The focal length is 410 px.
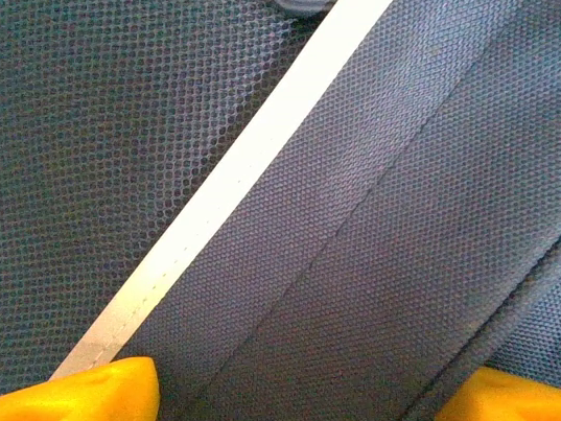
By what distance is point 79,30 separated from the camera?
0.104 metres

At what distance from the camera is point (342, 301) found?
0.268ft

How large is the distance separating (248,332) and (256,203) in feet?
0.091

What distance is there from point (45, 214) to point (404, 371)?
0.092m

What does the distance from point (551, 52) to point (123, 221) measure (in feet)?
0.309

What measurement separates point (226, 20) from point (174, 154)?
1.27 inches

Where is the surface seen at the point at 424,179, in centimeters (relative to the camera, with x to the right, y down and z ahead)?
(2.8, -0.6, 7.9)

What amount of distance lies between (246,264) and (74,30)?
0.073 meters

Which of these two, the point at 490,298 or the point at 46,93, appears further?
the point at 46,93

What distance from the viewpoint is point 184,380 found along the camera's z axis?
8.9 centimetres

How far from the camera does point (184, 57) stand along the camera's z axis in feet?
0.314

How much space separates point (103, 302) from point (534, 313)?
9.7cm

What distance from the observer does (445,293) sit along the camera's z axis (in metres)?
0.076

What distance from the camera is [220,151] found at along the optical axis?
9.3 cm

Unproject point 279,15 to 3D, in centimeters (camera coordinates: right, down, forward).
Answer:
(0.0, -4.3, 9.2)

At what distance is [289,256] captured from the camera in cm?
8.6

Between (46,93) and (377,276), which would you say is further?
(46,93)

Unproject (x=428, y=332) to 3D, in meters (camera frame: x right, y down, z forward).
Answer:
(0.028, 0.023, 0.076)

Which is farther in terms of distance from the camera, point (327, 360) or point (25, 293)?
point (25, 293)

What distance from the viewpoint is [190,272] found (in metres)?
0.090

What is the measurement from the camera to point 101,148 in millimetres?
102
